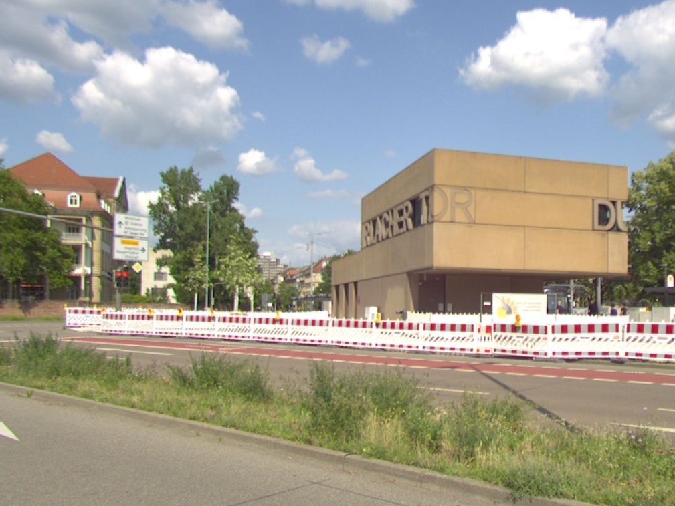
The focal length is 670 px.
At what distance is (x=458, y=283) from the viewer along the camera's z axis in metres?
30.1

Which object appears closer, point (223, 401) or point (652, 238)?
point (223, 401)

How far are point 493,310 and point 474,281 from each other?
299 cm

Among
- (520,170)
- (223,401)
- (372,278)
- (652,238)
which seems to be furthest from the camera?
(652,238)

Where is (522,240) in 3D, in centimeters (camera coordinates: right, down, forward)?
(771, -49, 2710)

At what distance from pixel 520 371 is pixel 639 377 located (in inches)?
116

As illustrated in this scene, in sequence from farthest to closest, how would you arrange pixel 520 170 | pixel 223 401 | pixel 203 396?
pixel 520 170, pixel 203 396, pixel 223 401

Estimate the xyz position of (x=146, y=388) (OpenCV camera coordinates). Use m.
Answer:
(-3.17, 2.25, 11.68)

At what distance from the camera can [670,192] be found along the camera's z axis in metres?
74.8

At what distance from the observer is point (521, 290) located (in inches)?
1227

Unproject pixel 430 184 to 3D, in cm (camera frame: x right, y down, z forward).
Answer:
(383, -267, 2684)

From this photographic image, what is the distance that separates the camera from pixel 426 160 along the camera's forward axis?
27.1 m

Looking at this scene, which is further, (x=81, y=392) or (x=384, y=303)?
(x=384, y=303)

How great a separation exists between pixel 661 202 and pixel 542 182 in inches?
2120

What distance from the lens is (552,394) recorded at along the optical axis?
11.3 metres

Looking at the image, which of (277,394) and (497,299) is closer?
(277,394)

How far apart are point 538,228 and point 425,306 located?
6.10 m

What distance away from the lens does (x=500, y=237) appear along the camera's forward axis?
88.3 ft

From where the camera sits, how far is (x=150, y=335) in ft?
106

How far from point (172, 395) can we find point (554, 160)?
70.5 ft

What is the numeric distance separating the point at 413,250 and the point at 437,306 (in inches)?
117

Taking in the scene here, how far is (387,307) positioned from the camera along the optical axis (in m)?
32.7

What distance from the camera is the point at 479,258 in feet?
87.5
